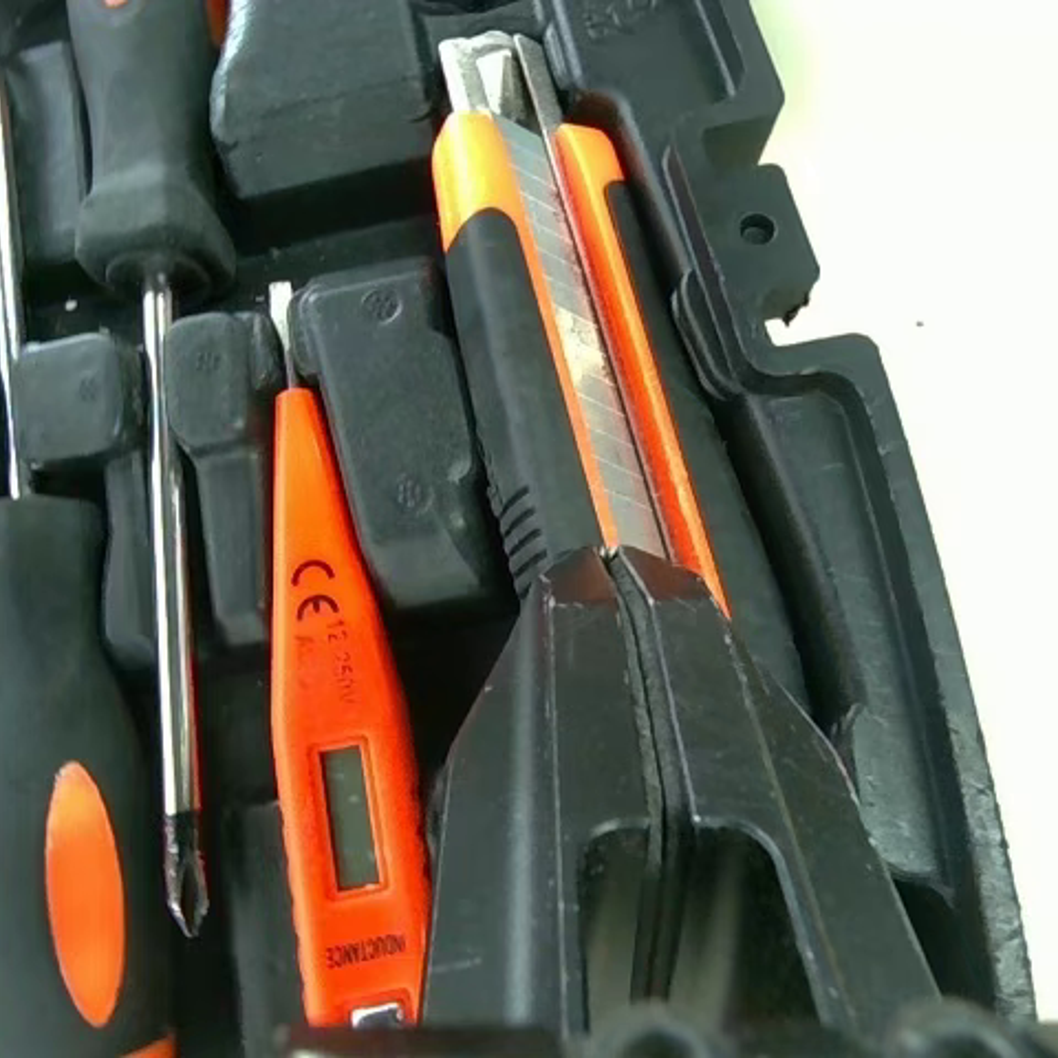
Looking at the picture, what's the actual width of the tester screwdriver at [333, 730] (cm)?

1.6 cm

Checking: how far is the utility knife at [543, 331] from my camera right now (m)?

0.115 m

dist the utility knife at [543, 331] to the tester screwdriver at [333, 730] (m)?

0.058 m

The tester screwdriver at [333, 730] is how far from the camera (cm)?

10.9 cm

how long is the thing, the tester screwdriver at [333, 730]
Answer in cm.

8.2 cm

